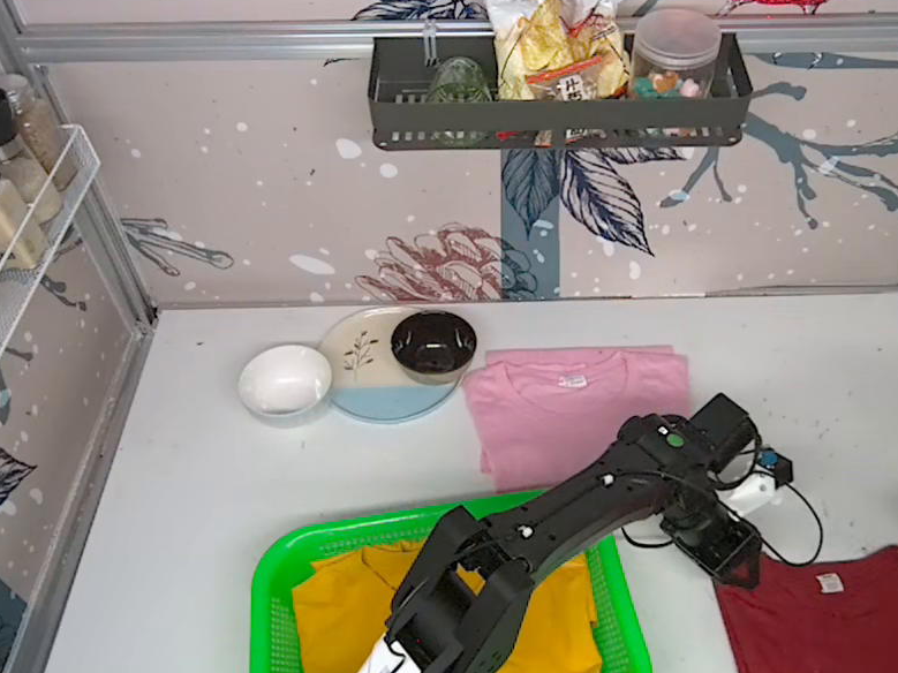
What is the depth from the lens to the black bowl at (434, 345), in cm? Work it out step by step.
Actual size ≈ 11.9 cm
Edge pixels: (389, 345), (478, 345)
Apparent size = 478 − 389 = 89 px
Focal length ≈ 840 px
Depth = focal length × actual size ÷ apparent size = 840 × 11.9 ÷ 89 = 112.3 cm
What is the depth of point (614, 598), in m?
0.838
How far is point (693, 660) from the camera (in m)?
0.895
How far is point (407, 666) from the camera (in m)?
0.660
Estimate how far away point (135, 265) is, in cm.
121.5
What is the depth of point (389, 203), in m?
1.156
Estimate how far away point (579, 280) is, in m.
1.259
